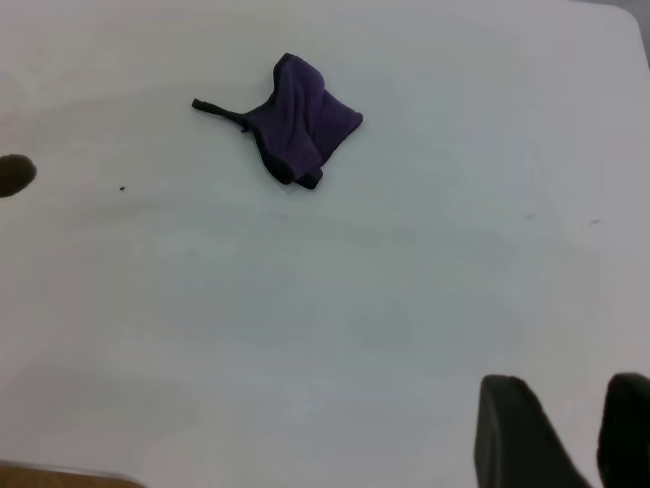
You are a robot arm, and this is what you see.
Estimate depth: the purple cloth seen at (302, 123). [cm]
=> The depth is 58.7 cm.
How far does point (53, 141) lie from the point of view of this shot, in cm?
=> I'd say 58.5 cm.
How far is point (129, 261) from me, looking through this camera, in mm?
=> The camera is 522 mm from point (129, 261).
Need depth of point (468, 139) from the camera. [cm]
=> I'd say 60.3 cm.
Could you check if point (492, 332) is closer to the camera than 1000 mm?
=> Yep
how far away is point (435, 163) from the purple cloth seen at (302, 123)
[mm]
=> About 132 mm apart.
